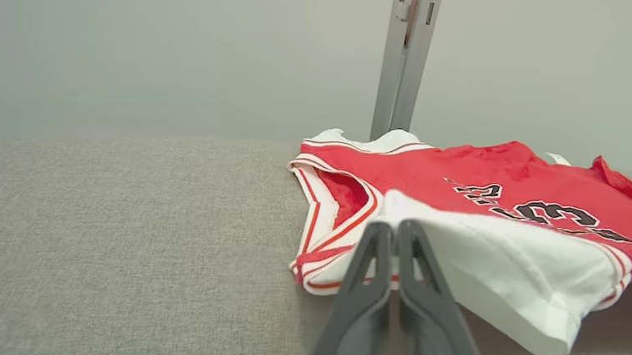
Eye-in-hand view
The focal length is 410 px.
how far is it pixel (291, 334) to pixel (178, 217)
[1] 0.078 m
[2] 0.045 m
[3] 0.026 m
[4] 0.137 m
[4] 0.137 m
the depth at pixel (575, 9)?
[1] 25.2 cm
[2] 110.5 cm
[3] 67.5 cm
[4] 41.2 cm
[3] 67.5 cm
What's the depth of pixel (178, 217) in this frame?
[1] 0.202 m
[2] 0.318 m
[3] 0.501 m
[2] 0.318 m
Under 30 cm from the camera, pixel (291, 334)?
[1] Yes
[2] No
[1] Yes
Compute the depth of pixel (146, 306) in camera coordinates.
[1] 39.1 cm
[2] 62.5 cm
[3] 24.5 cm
[3] 24.5 cm
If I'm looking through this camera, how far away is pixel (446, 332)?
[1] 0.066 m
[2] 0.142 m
[1] 0.066 m
